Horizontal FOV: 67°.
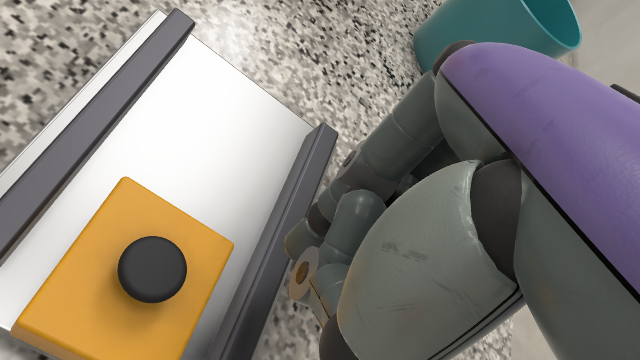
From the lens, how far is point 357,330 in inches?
3.78

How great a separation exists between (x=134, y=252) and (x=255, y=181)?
89 mm

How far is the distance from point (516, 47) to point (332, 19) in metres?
0.246

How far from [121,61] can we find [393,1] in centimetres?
25.1

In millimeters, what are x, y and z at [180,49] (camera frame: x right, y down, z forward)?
(-69, -65, 239)

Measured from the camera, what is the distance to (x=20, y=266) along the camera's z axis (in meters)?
0.164

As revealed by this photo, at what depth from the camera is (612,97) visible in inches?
3.19

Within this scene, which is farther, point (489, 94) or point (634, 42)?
point (634, 42)

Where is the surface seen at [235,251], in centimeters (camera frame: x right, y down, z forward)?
(-3.8, 3.2, 21.3)

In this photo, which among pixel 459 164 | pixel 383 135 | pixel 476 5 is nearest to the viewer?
pixel 459 164

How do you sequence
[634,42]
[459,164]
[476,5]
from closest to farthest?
[459,164] < [476,5] < [634,42]

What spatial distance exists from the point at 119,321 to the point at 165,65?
0.395ft

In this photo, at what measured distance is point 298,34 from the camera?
309 mm

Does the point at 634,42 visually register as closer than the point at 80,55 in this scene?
No

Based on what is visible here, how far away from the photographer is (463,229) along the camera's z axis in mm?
80

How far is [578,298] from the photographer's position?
6.1cm

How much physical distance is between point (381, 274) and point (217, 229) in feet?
0.446

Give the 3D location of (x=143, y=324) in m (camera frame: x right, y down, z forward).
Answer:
(-0.058, 0.048, 0.159)

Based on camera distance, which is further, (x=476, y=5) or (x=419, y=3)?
(x=419, y=3)

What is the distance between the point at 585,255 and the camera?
0.062 metres

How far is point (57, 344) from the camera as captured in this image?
144 millimetres

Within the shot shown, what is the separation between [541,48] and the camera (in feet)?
1.062

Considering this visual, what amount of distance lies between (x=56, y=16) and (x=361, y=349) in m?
0.205
